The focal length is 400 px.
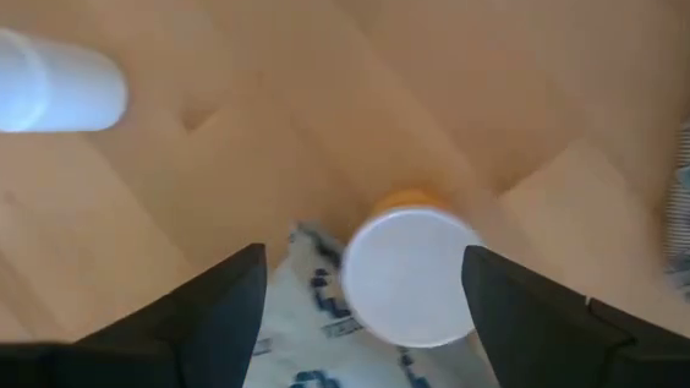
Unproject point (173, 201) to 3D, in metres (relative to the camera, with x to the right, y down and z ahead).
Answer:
(-0.087, 0.004, 0.198)

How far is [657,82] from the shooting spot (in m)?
0.154

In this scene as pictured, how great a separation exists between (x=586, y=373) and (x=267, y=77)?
0.527 ft

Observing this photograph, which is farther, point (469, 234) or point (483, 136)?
point (483, 136)

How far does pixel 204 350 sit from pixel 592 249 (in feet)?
0.530

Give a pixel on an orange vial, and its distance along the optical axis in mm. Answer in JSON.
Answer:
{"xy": [409, 276], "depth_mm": 118}

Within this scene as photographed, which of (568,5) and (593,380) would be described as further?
(568,5)

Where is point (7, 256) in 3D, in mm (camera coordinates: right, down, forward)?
(-196, 36, 221)

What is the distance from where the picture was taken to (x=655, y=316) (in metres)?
0.169

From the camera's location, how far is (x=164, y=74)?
0.616ft

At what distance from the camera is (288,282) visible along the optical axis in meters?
0.158

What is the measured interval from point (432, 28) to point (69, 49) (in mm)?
159

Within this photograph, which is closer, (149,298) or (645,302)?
(645,302)

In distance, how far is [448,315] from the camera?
0.387 feet

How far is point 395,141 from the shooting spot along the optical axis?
0.175 meters

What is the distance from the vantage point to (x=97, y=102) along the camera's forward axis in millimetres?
176

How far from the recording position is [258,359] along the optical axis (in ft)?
0.482
